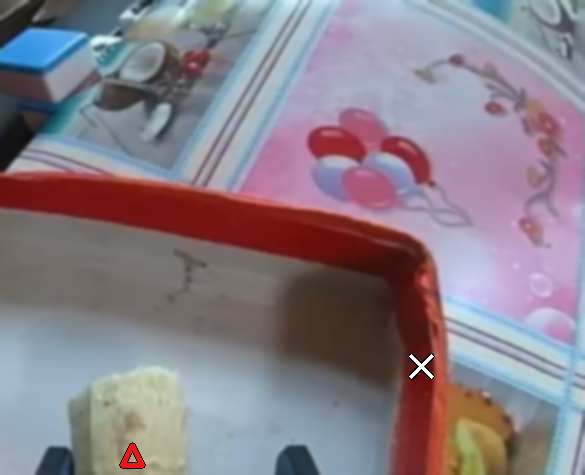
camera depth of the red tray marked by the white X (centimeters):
12
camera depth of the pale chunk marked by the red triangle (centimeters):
9
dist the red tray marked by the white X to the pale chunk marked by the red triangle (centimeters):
7
